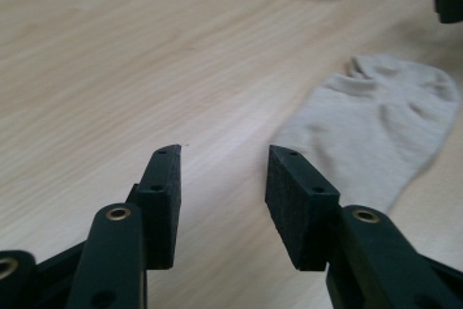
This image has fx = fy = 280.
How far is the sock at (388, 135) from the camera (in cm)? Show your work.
True size ≈ 8.9 cm
Endpoints: (326, 80), (424, 166)
Apparent size = √((424 - 326)² + (166 - 80)²) = 130 px
Depth = focal length × true size / apparent size = 280 × 8.9 / 130 = 19.2 cm
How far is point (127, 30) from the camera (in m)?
0.253
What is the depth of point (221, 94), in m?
0.212
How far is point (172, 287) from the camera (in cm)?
14.0
